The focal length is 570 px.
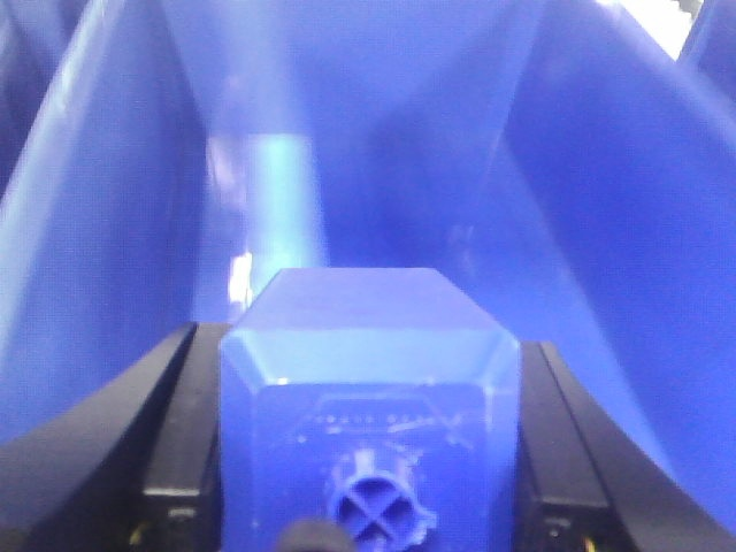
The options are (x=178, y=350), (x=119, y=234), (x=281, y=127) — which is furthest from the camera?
(x=281, y=127)

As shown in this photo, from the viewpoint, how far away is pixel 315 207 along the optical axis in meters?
0.47

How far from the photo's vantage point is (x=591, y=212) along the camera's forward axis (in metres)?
0.41

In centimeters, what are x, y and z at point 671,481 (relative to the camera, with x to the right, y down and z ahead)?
(4.0, 2.9, 7.3)

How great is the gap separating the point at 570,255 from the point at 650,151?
10.9 cm

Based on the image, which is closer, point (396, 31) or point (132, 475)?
point (132, 475)

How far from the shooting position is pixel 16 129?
0.34 meters

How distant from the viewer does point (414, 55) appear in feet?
1.61

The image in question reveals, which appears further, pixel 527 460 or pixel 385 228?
pixel 385 228

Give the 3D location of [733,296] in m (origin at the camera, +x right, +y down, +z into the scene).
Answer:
(0.191, 0.023, 0.289)

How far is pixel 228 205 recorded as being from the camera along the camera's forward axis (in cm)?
46.7

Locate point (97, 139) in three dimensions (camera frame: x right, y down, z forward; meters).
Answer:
(-0.127, -0.055, 0.284)

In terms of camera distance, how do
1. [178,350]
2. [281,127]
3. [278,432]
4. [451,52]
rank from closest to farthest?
[278,432], [178,350], [451,52], [281,127]

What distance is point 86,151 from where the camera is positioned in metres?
0.27

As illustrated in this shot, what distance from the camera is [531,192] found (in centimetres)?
49.1

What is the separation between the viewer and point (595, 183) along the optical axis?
402 millimetres

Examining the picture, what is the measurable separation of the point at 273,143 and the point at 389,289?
0.44m

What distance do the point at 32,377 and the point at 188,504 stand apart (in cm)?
15.6

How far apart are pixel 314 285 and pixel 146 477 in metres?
0.05

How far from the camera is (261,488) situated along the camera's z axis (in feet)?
0.25

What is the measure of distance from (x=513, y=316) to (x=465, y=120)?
215mm

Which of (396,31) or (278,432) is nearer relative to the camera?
(278,432)

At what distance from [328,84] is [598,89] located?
0.724 feet
